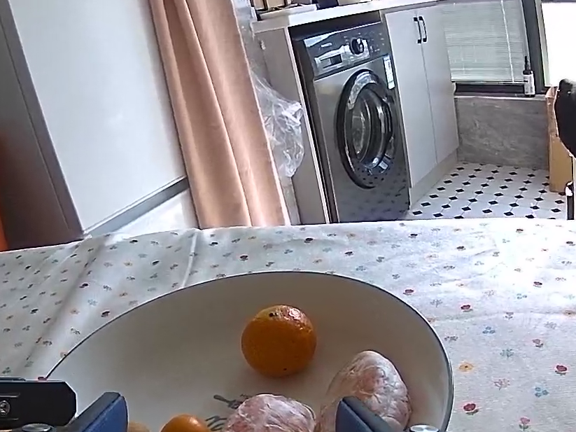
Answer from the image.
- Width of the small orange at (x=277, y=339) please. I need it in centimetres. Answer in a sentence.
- The small orange at (x=277, y=339) measures 4 centimetres across.
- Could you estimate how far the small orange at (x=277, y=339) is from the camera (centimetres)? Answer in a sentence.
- From the viewpoint of this photo, the small orange at (x=277, y=339) is 27 centimetres away.
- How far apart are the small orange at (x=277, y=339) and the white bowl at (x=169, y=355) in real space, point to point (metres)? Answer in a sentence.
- A straight line from the small orange at (x=277, y=339) to the white bowl at (x=169, y=355) would be 0.07 metres long.
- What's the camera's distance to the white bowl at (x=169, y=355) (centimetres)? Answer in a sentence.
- The white bowl at (x=169, y=355) appears at a camera distance of 30 centimetres.
